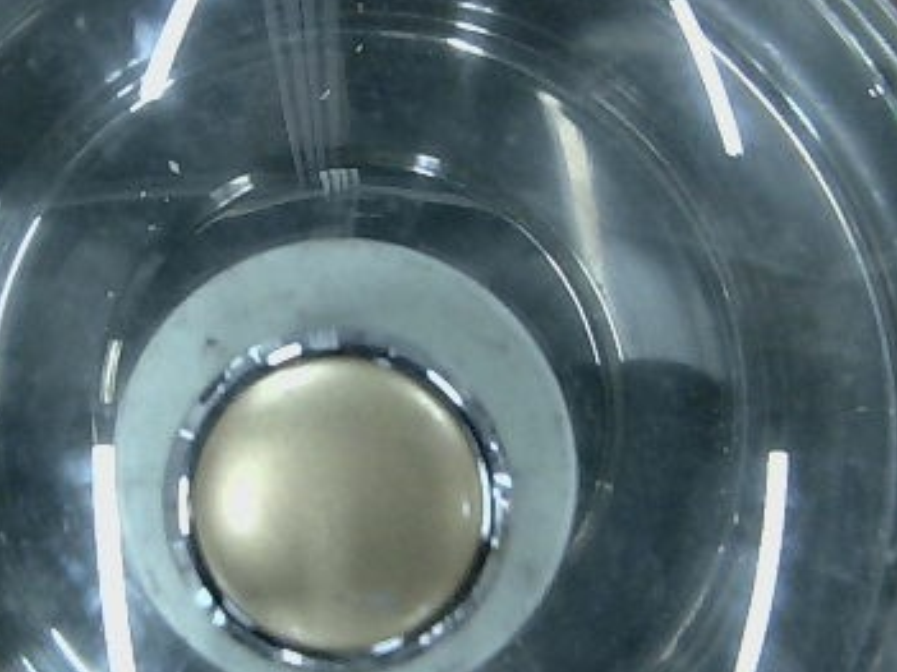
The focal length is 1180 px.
Q: Jaw opening for the knob? [cm] Round it.
A: About 4 cm
Q: Give me the range from the camera to the knob. [cm] Round it.
A: About 14 cm
